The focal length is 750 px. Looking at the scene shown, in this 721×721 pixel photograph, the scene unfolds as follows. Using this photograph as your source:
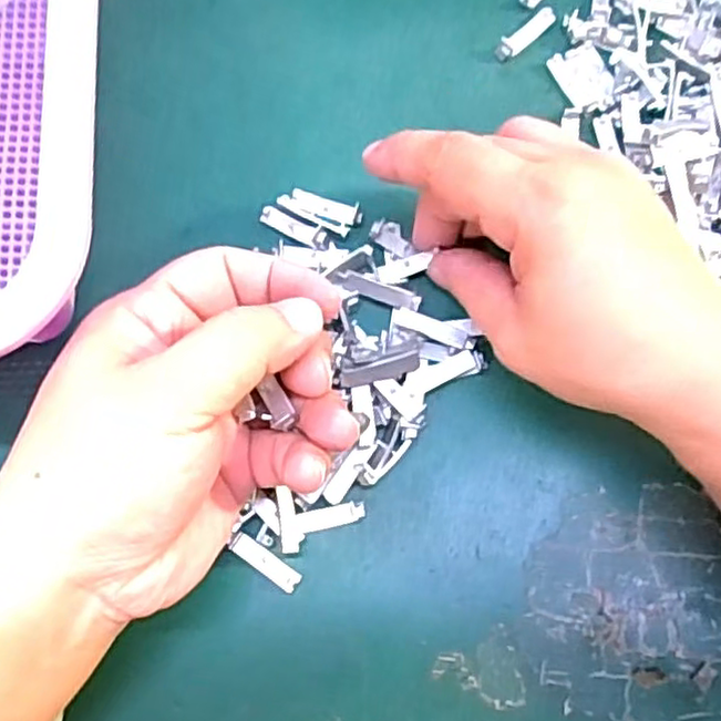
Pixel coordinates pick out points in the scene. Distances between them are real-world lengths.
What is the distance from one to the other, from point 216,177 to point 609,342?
17.0 cm

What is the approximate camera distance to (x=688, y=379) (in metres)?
0.21

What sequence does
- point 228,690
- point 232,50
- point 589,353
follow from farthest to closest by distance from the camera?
point 232,50 > point 228,690 > point 589,353

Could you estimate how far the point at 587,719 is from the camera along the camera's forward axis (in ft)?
0.80

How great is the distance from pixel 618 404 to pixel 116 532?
14.6cm

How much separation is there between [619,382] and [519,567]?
8.0 cm

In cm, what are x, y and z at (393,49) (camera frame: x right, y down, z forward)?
(1.4, -12.6, 31.7)

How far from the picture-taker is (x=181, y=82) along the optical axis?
0.31m

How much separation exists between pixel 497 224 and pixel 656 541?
12.8cm

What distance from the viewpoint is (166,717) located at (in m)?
0.24

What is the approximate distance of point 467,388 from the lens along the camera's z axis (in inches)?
10.79

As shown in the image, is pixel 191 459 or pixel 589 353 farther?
pixel 589 353

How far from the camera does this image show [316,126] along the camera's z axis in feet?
1.02

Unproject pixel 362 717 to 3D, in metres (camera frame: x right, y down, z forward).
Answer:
(0.001, 0.119, 0.242)

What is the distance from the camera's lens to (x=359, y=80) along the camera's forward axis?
315 millimetres

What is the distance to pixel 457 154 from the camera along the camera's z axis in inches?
8.95

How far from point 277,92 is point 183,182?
0.178ft

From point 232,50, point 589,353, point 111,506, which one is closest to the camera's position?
point 111,506

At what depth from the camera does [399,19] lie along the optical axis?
32.1 cm

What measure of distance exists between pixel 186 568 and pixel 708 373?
6.07 inches

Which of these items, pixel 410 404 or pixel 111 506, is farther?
pixel 410 404

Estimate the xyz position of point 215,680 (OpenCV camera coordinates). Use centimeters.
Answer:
(-4.9, 10.8, 24.7)

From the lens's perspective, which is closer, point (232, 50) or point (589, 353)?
point (589, 353)
